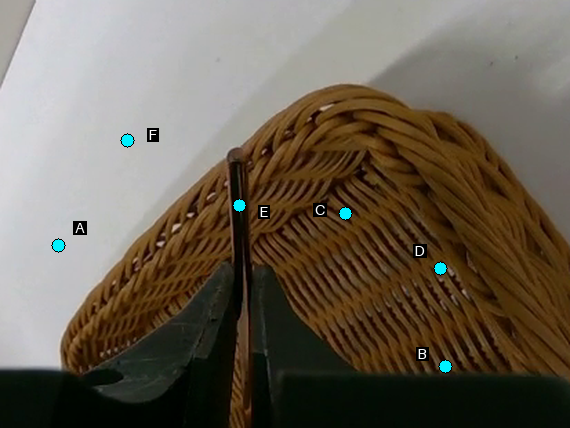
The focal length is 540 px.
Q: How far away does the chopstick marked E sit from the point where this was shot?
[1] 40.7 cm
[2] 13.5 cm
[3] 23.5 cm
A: [2] 13.5 cm
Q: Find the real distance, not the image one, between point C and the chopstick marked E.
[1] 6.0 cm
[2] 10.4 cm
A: [2] 10.4 cm
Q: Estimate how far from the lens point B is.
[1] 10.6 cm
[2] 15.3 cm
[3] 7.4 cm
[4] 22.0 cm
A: [4] 22.0 cm
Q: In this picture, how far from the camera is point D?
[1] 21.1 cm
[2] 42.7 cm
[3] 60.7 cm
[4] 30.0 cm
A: [1] 21.1 cm
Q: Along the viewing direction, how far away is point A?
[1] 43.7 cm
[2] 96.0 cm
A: [1] 43.7 cm
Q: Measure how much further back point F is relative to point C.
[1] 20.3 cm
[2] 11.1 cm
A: [2] 11.1 cm
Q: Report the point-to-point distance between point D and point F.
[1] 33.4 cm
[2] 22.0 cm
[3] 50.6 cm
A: [2] 22.0 cm
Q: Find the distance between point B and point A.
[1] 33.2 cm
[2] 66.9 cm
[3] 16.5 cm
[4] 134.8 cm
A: [1] 33.2 cm
